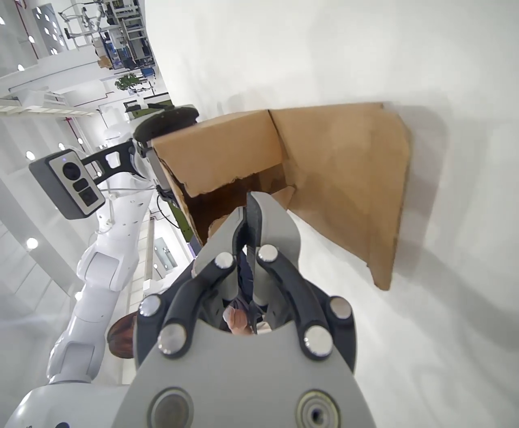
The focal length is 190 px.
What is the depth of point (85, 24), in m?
3.341
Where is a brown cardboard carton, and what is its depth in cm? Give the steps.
Pixel: (343, 158)
Opposite edges: (162, 164), (402, 199)
Apparent size = sqrt((402 - 162)^2 + (199 - 164)^2) = 243 px
True size ≈ 12.6 cm
Depth = focal length * true size / apparent size = 190 * 12.6 / 243 = 9.9 cm
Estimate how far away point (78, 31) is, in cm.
346.3
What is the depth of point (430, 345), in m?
0.083
